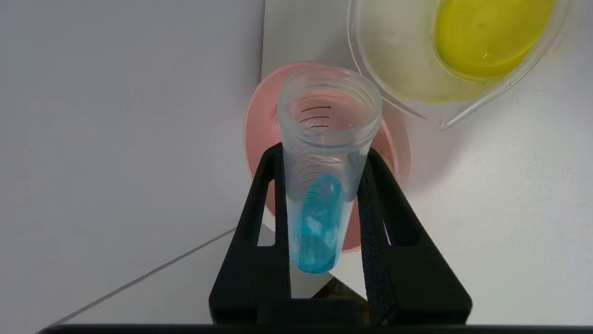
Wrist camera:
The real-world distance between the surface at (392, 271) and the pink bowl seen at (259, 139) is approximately 221 mm.
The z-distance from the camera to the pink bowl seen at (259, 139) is 280 mm.
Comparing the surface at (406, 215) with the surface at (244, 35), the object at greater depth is the surface at (244, 35).
